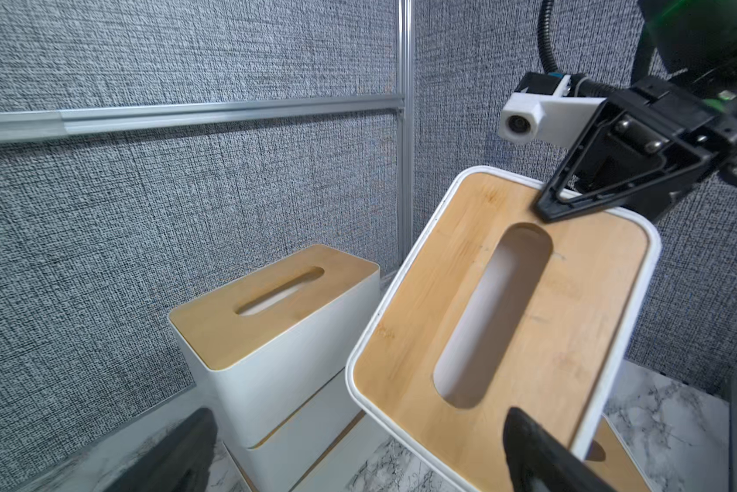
Left or right: which way does the lid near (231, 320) travel to reach the bamboo-lidded tissue box near (502, 323) in this shot?
Answer:
right
Moving the gripper 0.1 m ahead, are its fingertips left short of the lid? True or false?
Answer:
true
